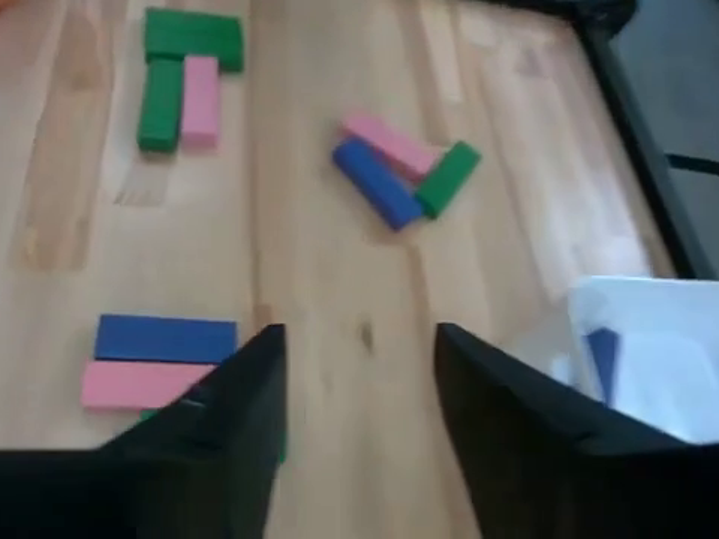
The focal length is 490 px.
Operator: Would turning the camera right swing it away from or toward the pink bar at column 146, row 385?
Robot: away from
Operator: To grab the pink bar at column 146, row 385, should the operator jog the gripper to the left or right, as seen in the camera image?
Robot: left
